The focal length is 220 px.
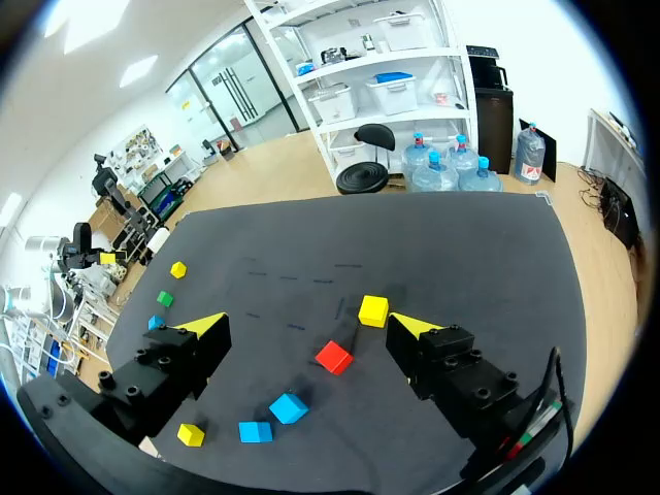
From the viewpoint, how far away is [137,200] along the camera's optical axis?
2.734 m

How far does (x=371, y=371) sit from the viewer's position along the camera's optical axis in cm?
22.3

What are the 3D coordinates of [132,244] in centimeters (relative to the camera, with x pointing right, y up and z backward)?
(-291.1, -6.9, -254.9)

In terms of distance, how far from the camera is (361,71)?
4.256 ft

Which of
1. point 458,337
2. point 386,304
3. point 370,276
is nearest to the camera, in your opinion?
point 458,337

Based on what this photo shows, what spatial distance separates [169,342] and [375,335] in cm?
24.7

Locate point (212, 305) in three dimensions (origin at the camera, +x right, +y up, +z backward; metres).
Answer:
(-0.210, -0.133, -0.396)

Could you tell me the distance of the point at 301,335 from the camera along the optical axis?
291 millimetres

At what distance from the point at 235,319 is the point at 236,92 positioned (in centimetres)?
418.2

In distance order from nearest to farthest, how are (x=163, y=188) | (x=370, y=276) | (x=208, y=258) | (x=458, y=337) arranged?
(x=458, y=337) < (x=370, y=276) < (x=208, y=258) < (x=163, y=188)

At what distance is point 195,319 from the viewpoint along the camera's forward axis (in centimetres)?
38.7

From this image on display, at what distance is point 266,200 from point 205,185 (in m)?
2.060

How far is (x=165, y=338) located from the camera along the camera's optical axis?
0.209ft

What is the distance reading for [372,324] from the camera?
10.13 inches

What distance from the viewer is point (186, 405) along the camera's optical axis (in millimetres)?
251

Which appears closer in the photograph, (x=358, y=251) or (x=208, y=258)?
(x=358, y=251)

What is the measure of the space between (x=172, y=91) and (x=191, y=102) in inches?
25.98

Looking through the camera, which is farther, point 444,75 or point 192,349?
point 444,75

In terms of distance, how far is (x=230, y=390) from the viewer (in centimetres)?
25.9

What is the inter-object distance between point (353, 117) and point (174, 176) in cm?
410.3

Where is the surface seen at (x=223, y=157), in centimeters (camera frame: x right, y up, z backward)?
(-192.7, 173.4, -401.0)

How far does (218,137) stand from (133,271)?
3240 millimetres

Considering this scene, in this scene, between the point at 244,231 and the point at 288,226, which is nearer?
the point at 288,226
